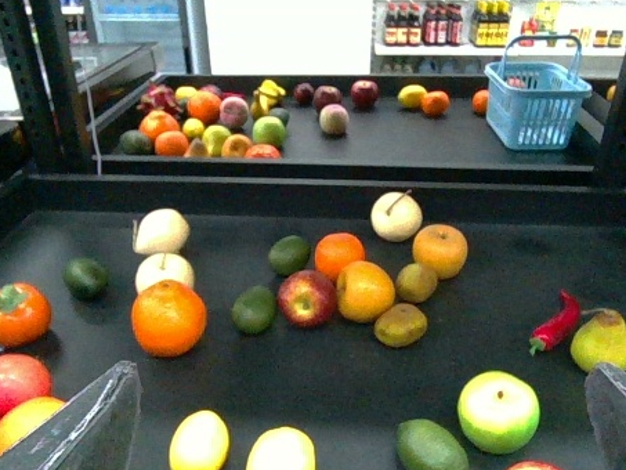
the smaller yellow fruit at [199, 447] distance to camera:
54.1 centimetres
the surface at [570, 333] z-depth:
73.3 centimetres
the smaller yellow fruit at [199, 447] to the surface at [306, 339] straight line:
23.6 centimetres
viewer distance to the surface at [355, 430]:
60.5 centimetres
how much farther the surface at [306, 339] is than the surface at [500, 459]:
18.1 centimetres
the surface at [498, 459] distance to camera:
56.0 centimetres
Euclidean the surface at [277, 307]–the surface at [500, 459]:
36.7 centimetres
